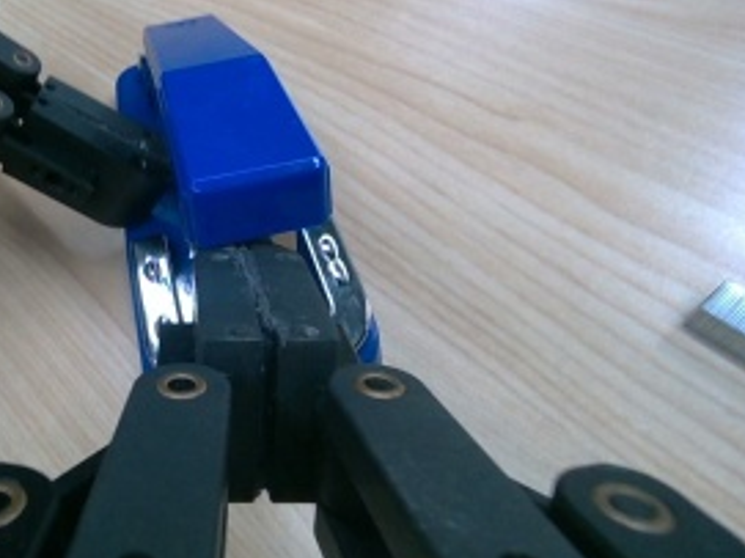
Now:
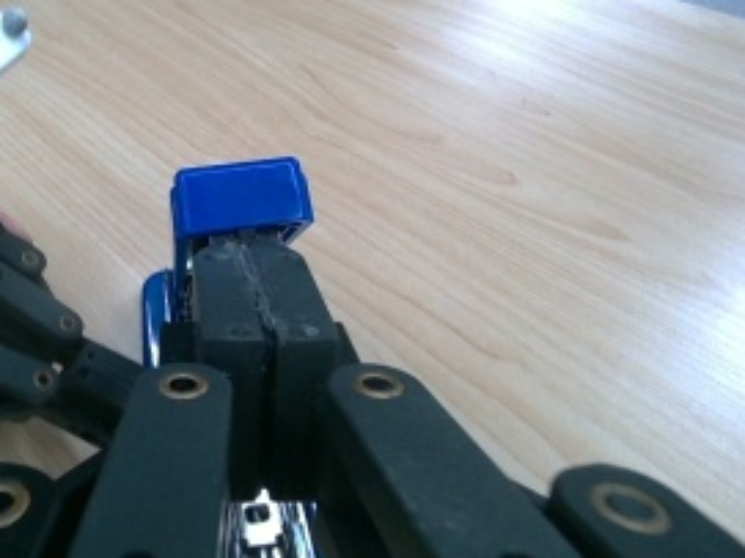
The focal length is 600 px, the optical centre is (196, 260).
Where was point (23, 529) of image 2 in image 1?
on the gripper
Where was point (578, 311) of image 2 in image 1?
[607, 69]
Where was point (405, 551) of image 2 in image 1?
on the gripper
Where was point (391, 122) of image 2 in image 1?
out of view
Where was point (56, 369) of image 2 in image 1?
[9, 97]
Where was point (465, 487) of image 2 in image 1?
on the gripper
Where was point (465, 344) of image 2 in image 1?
[479, 110]
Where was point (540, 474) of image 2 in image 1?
[568, 220]
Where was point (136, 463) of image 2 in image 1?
on the gripper
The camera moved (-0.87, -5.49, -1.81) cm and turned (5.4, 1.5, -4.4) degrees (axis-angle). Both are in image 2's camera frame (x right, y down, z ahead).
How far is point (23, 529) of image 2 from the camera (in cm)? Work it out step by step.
Match in image 1: it moves with the camera, so can't triangulate
Estimated depth ≈ 5.2 cm
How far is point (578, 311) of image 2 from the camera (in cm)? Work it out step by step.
Match in image 1: (607, 69)
Lens distortion: small
Corrected for the turn = (607, 69) rotated by (-5.4, -1.5, 4.4) degrees = (586, 162)
Disparity in y = 162 - 311 = -149 px
Pixels from centre = 162 - 260 = -98 px
Depth = (focal length · move down - pixels from centre · move ahead) / disparity = (600 · (-5.49) - (-98) · (-1.81)) / (-149) = (-3294 - 177.38) / (-149) = -3471.38 / (-149) = 23.3 cm
